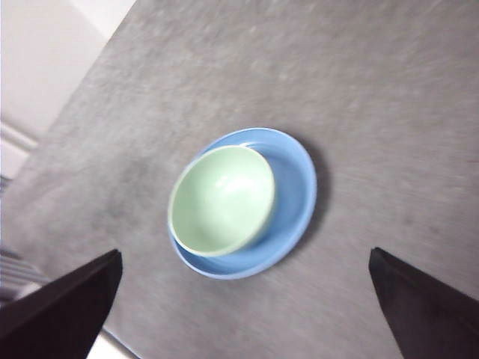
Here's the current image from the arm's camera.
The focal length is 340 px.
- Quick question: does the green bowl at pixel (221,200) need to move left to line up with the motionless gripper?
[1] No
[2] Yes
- 1
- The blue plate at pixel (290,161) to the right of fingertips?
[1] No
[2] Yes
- 2
